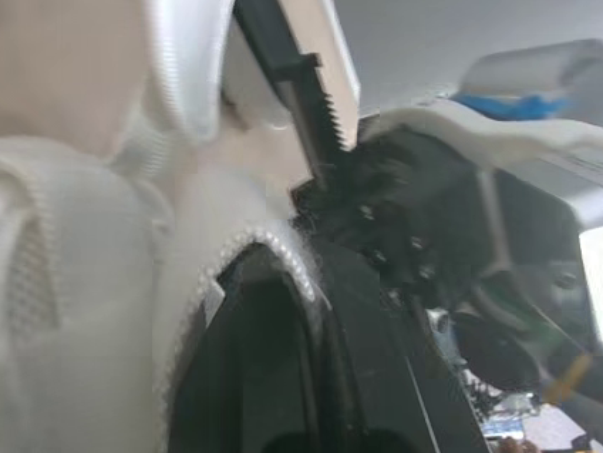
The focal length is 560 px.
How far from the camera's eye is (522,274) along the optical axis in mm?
148

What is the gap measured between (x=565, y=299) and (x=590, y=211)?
26 mm

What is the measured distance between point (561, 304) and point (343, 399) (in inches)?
3.86

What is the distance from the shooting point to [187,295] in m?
0.073

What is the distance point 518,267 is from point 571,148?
31 millimetres

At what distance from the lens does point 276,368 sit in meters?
0.062

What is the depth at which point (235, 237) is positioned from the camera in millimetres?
75

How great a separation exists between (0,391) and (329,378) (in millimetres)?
37

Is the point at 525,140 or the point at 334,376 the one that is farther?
the point at 525,140

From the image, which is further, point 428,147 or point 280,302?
point 428,147

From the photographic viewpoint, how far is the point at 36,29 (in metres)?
0.156

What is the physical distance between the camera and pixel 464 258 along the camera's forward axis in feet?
0.533

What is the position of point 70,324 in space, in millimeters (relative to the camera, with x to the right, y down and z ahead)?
(-29, 12, 68)

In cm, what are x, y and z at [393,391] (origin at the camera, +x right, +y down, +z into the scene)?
(1.0, 1.8, 6.1)

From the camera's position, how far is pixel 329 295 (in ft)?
0.227

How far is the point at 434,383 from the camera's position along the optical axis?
6.3 centimetres

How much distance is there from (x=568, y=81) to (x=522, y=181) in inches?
3.74

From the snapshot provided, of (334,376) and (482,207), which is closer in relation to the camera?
(334,376)

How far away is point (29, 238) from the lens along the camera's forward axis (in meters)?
0.066

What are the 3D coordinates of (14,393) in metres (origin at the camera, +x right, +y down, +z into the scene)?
(-0.033, 0.019, 0.061)
